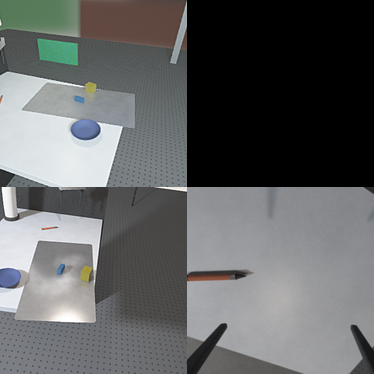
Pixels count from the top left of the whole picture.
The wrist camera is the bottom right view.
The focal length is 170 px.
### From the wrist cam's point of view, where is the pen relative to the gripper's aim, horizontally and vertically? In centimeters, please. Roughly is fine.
Move the gripper 13 centimetres to the left and 0 centimetres up.

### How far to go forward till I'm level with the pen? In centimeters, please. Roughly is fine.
The pen is 12 centimetres ahead.

